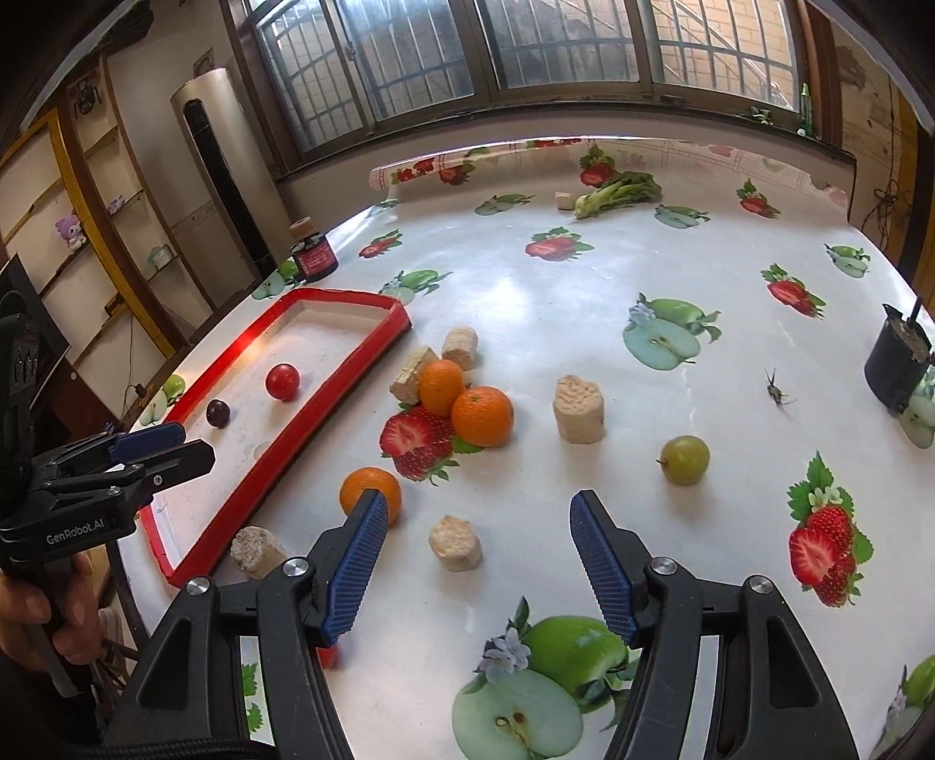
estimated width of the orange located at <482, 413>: 3.6 cm
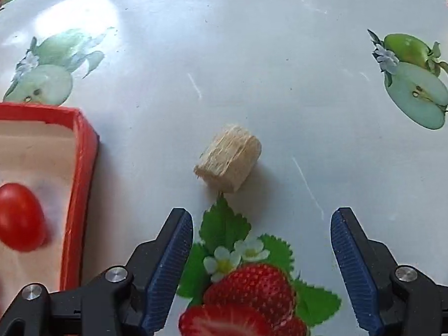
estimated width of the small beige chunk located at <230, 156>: 2.2 cm
